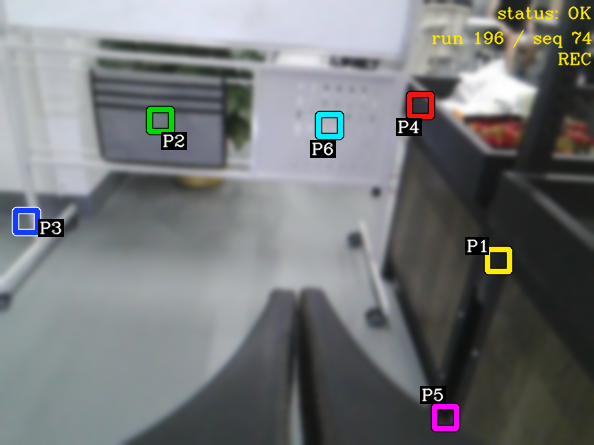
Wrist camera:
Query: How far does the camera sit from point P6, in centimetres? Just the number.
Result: 147.8
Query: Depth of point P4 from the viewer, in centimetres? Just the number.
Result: 127.9
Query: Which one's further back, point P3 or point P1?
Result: point P3
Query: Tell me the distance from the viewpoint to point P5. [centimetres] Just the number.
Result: 114.3
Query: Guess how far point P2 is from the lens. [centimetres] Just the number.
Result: 145.8
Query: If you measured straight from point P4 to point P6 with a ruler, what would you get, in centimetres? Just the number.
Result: 31.0
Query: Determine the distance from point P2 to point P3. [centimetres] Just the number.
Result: 97.6
